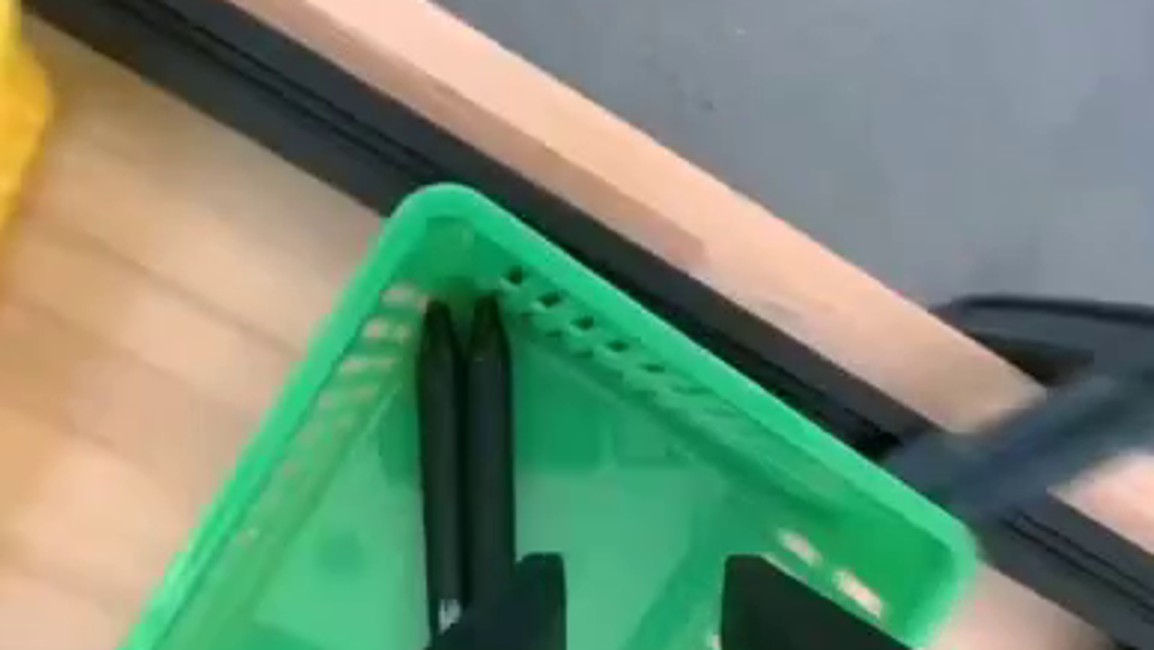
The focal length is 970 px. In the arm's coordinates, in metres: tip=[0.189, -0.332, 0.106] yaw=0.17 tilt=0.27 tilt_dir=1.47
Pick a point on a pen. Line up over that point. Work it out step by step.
Pen: at (445, 466)
Spot straight below the gripper: (572, 461)
Error right in the image ≈ -0.027 m
Error up in the image ≈ 0.001 m
Image right, in the arm's axes = (cos(yaw), sin(yaw)) = (cos(0.17), sin(0.17)) = (0.986, 0.169)
Image up, in the arm's axes = (-sin(yaw), cos(yaw)) = (-0.169, 0.986)
Move = error right × image right + error up × image up = -0.027 × (0.986, 0.169) + 0.001 × (-0.169, 0.986) = (-0.027, -0.004) m
Target = tip + move = (0.189, -0.332) + (-0.027, -0.004) = (0.162, -0.336) m
Length of the move = √((-0.027)² + (-0.004)²) = 0.027 m
Lined up to begin with (within 0.02 m)? 0.027 ≥ 0.02, so no
